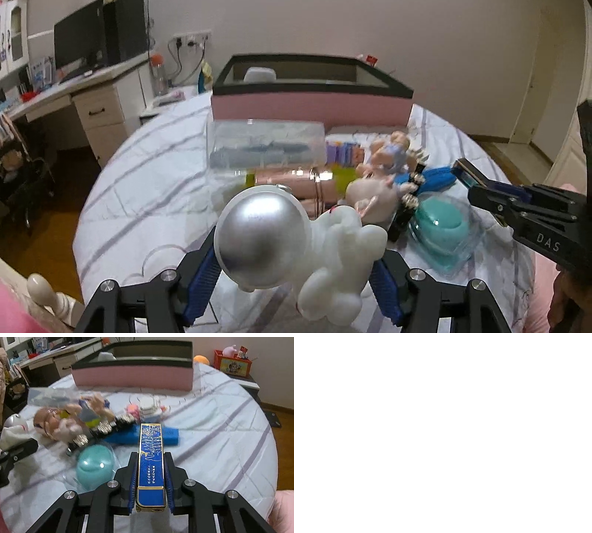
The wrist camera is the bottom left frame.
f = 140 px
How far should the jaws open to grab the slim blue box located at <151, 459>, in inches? 0.7 inches
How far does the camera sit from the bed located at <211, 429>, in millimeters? 175 millimeters
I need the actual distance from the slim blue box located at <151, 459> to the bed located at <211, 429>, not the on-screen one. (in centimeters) 10.9 centimeters
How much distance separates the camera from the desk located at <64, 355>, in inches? 37.8 inches
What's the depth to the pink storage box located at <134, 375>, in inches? 10.5 inches
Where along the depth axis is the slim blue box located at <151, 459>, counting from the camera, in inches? 4.0 inches
